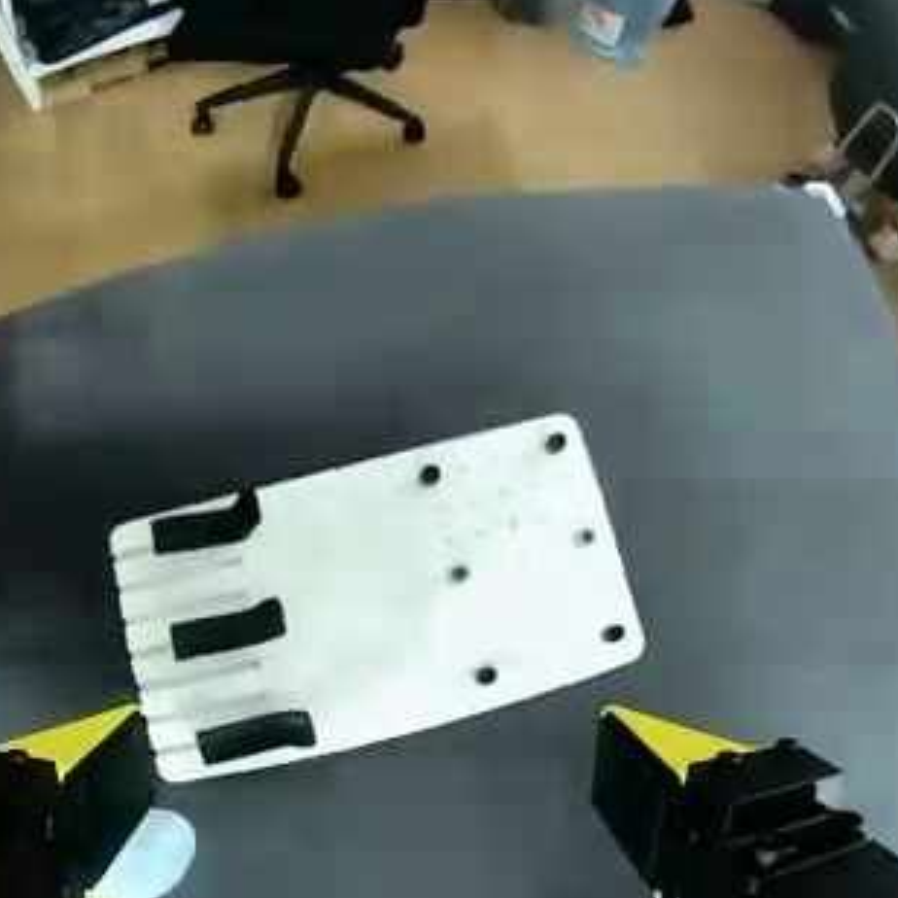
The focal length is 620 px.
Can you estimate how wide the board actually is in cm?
16 centimeters
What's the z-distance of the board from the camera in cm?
35 centimeters
